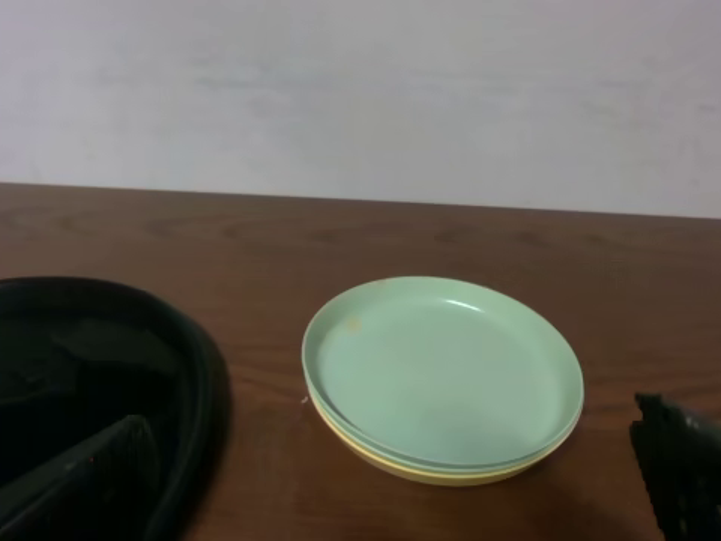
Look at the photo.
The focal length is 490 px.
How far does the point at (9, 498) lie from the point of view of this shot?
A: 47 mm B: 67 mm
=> B
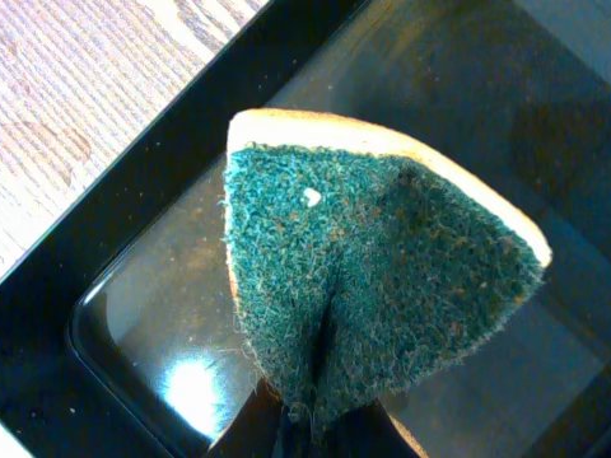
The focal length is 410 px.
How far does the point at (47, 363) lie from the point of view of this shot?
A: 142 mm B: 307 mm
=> A
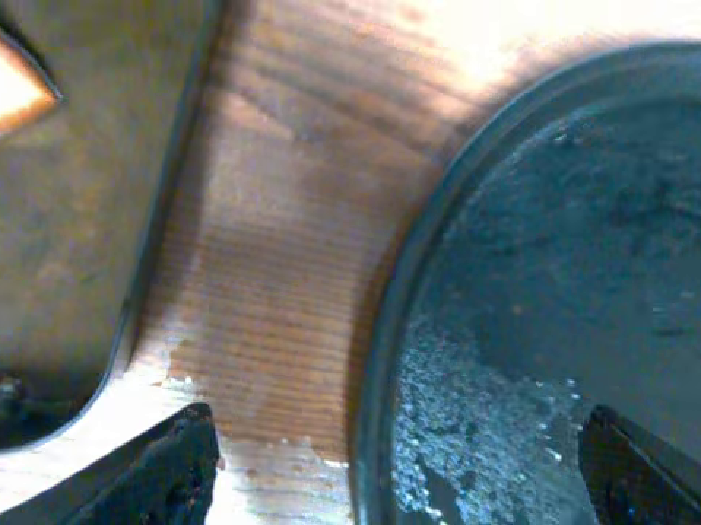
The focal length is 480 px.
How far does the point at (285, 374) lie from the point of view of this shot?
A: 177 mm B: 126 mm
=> A
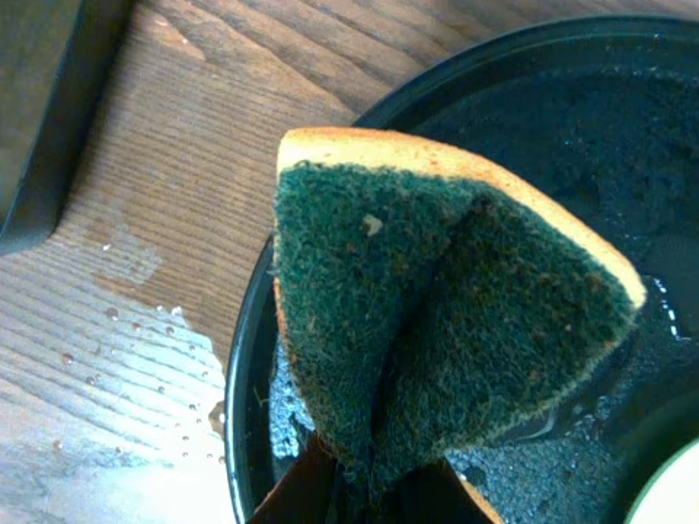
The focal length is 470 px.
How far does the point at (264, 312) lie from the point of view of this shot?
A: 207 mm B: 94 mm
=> A
